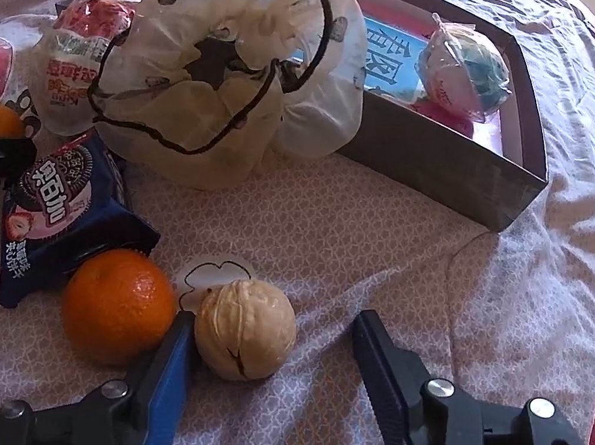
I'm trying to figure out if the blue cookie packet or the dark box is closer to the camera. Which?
The blue cookie packet

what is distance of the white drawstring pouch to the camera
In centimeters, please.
12.9 centimeters

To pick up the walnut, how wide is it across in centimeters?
3.1 centimeters

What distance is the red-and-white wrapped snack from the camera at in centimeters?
12.2 centimeters

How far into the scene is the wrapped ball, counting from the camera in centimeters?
14.7 centimeters

